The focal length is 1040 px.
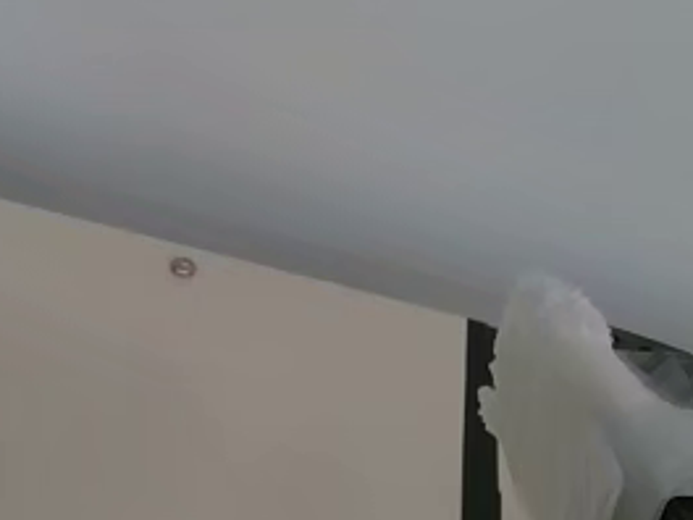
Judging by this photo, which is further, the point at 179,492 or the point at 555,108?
the point at 555,108

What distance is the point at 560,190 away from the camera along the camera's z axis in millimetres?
581

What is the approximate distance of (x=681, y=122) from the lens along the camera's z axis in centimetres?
54.9

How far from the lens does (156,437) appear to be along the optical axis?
472 mm

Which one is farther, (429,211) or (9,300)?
(429,211)

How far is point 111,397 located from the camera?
0.48 metres

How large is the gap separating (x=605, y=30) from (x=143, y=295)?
0.865 ft

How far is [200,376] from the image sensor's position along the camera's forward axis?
0.51 m

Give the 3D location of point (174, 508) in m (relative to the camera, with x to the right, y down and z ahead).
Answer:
(-0.077, 0.110, 0.447)

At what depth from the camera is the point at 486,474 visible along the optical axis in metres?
0.51

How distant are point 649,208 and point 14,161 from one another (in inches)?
14.17

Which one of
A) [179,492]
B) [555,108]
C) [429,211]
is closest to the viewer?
[179,492]

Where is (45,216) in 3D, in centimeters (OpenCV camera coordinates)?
(-16.6, -2.4, 56.0)

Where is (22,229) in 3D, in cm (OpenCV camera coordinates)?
(-17.5, -1.6, 54.8)

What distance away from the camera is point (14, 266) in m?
0.53

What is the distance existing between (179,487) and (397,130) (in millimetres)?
228

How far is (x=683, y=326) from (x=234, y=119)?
29.4 centimetres

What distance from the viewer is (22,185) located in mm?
606

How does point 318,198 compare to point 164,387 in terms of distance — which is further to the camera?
point 318,198

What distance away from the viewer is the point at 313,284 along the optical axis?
1.881ft

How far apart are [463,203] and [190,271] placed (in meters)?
0.16

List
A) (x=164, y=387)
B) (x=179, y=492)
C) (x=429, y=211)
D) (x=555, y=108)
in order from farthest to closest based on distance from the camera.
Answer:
(x=429, y=211)
(x=555, y=108)
(x=164, y=387)
(x=179, y=492)

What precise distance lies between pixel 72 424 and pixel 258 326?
117 millimetres
